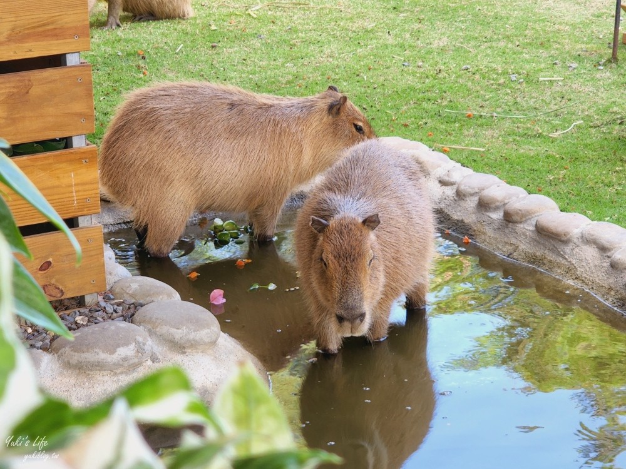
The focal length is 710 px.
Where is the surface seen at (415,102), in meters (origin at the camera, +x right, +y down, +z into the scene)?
(1.04, -1.34, 7.18)

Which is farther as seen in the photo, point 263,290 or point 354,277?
point 263,290

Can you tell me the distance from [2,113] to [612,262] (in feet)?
10.5

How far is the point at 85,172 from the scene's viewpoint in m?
3.33

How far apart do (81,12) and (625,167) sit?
4209mm

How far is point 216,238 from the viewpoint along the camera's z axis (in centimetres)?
506

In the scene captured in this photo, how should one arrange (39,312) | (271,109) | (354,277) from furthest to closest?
(271,109) → (354,277) → (39,312)

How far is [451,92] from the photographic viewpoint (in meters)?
7.39

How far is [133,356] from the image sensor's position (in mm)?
2988

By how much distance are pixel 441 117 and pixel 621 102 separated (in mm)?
1817

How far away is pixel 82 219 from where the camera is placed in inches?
134

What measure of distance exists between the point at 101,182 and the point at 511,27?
6.59 metres

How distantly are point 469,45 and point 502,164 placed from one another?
12.1 ft

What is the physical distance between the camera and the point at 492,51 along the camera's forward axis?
28.2 ft

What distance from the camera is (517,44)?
8.77m

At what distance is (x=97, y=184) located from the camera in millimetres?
3361

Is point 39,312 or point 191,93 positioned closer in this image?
point 39,312

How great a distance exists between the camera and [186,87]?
484cm

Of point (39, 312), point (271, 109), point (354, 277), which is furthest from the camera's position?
point (271, 109)

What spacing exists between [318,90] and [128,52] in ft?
8.43

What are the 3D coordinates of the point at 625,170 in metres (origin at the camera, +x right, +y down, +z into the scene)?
(2.39, -0.49, 5.45)

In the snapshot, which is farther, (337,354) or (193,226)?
(193,226)

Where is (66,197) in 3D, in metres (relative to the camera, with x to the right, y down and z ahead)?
(-1.15, -0.17, 3.31)
